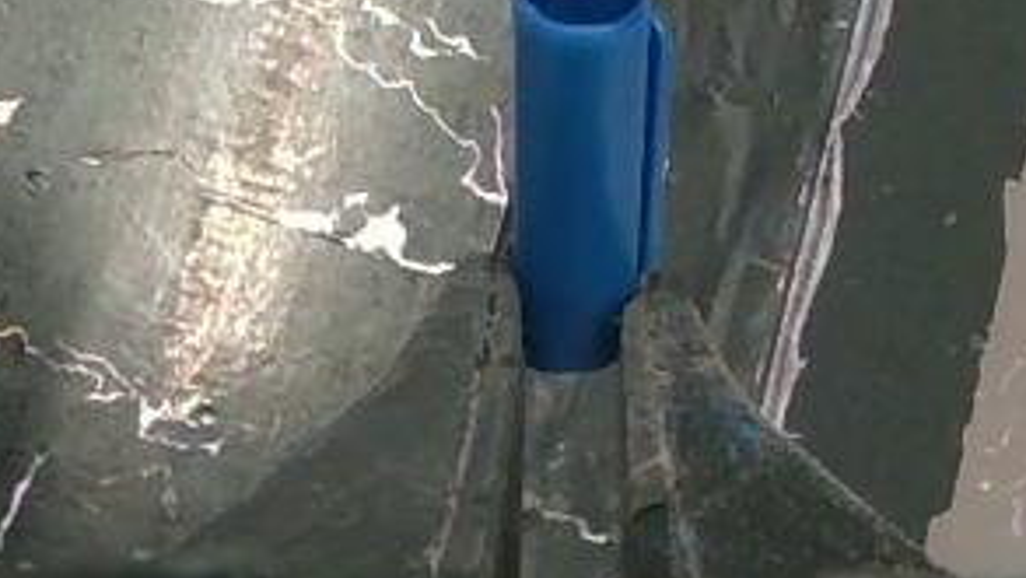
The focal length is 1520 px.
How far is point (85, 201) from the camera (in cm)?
27.3
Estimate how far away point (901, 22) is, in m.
0.35
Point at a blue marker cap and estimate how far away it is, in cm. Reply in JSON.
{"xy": [593, 43], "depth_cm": 11.9}
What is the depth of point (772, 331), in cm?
33.4
